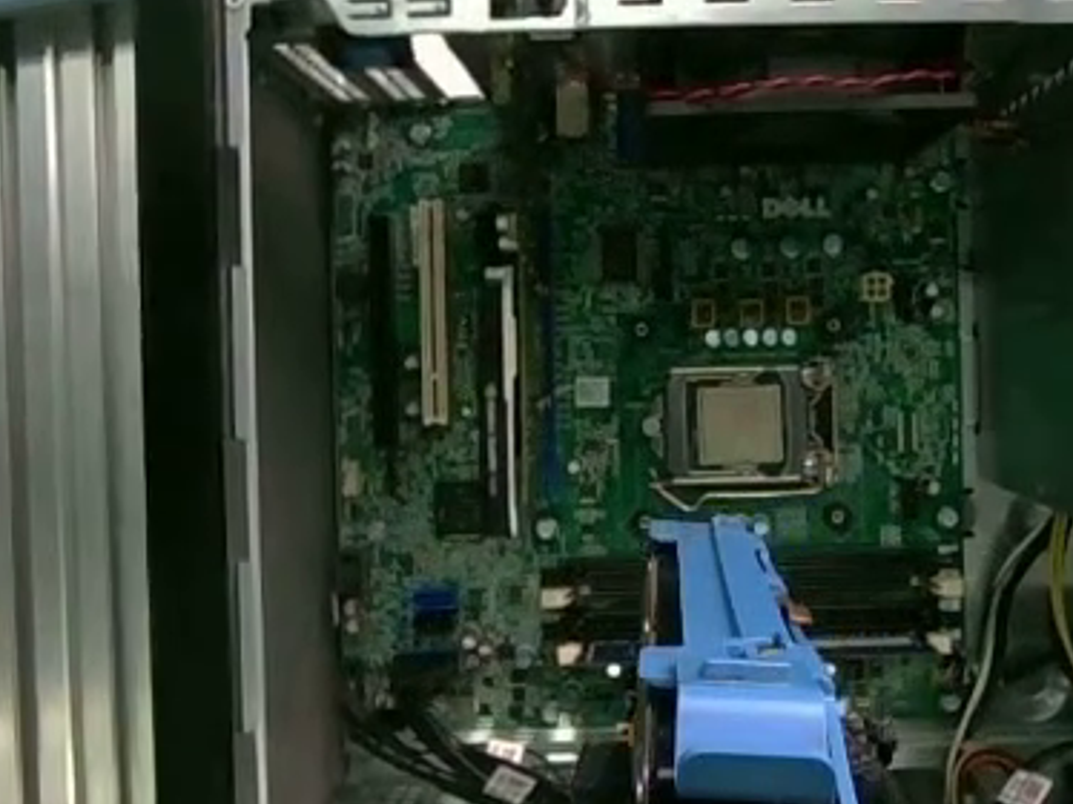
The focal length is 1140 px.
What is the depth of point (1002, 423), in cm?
42.4
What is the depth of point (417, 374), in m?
0.437
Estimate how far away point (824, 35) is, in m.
0.294
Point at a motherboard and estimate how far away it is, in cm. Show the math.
Pixel: (692, 366)
Edge pixels: (340, 391), (963, 381)
Size in the image = sqrt((963 - 340)^2 + (391 - 381)^2) = 623 px
Physical size: about 24.2 cm
Depth = focal length * physical size / size in the image = 1140 * 24.2 / 623 = 44.3 cm
